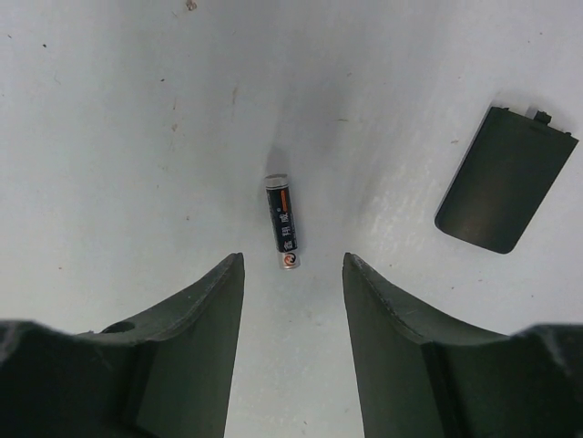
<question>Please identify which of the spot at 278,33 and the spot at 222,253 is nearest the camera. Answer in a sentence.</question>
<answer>Of the spot at 278,33 and the spot at 222,253, nearest the camera position is the spot at 278,33.</answer>
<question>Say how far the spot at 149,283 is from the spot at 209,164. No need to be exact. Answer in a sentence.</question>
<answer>The direct distance between the spot at 149,283 and the spot at 209,164 works out to 3 inches.</answer>
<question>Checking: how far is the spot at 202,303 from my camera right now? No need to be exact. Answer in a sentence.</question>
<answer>In this image, the depth of the spot at 202,303 is roughly 4 inches.</answer>
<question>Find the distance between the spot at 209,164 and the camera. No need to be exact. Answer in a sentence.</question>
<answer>By my estimate, the spot at 209,164 is 6 inches from the camera.</answer>
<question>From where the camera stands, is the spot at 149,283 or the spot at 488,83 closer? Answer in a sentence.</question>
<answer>Of the spot at 488,83 and the spot at 149,283, the one nearer the lens is the spot at 488,83.</answer>
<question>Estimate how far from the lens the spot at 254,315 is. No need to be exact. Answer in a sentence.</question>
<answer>By my estimate, the spot at 254,315 is 7 inches from the camera.</answer>
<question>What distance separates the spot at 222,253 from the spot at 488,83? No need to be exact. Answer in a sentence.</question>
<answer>Measured point to point, the spot at 222,253 and the spot at 488,83 are 5 inches apart.</answer>
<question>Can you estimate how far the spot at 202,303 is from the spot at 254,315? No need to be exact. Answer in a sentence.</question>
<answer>The real-world distance between the spot at 254,315 and the spot at 202,303 is approximately 4 inches.</answer>
